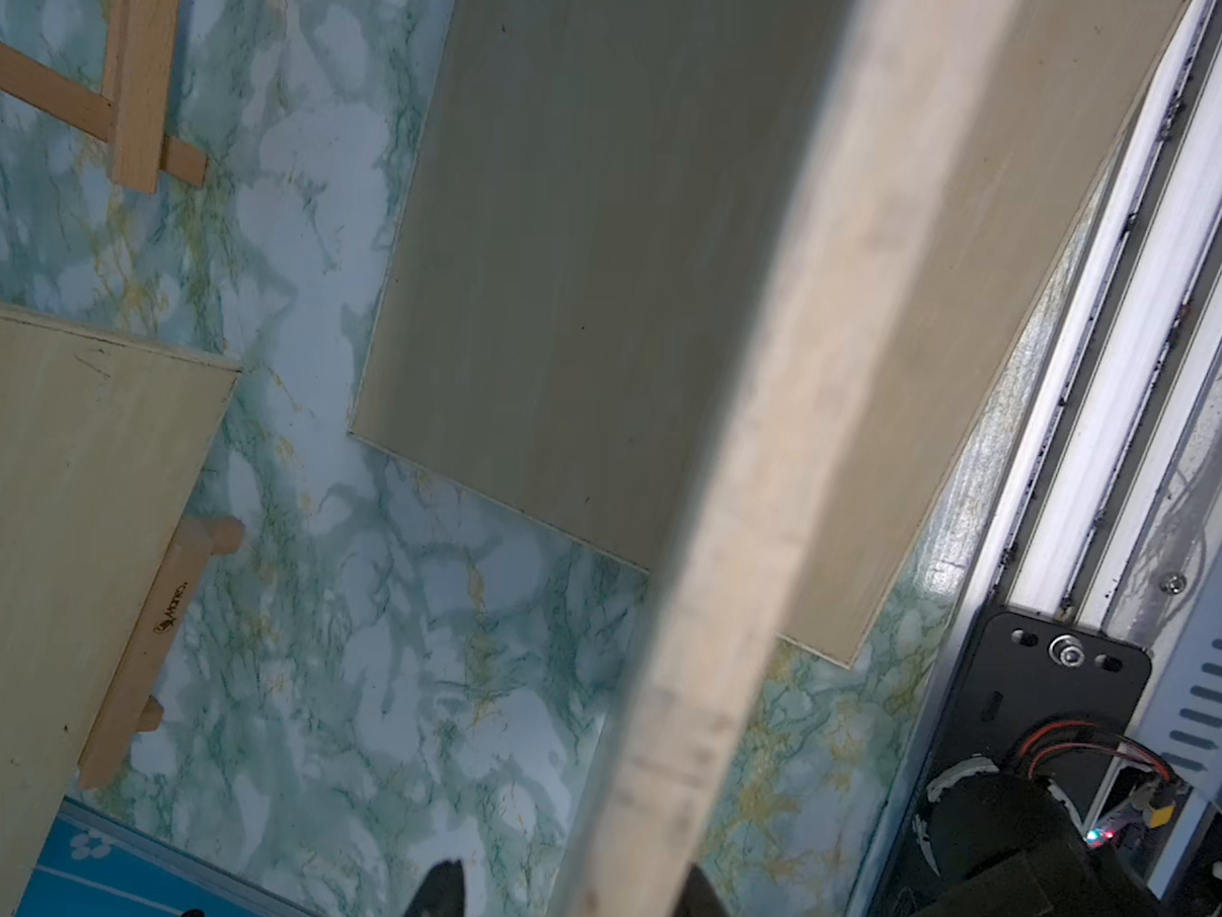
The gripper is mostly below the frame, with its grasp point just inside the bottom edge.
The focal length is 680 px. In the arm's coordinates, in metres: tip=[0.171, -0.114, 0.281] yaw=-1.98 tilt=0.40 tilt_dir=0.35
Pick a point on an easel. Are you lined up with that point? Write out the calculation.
Easel: pixel (147, 652)
Spot straight below the gripper: (552, 903)
Error right in the image ≈ -0.347 m
Error up in the image ≈ -0.094 m (measured parallel to the ground, though from here the point appears above the landing spot)
Image right, in the arm's axes = (cos(yaw), sin(yaw)) = (cos(-1.98), sin(-1.98)) = (-0.398, -0.917)
Image up, in the arm's axes = (-sin(yaw), cos(yaw)) = (0.917, -0.398)
Move = error right × image right + error up × image up = -0.347 × (-0.398, -0.917) + (-0.094) × (0.917, -0.398) = (0.052, 0.356) m
New position = tip + move = (0.171, -0.114) + (0.052, 0.356) = (0.223, 0.242) m
Distance to move = √(0.052² + 0.356²) = 0.360 m
Lined up (within 0.02 m)? 0.360 ≥ 0.02, so no
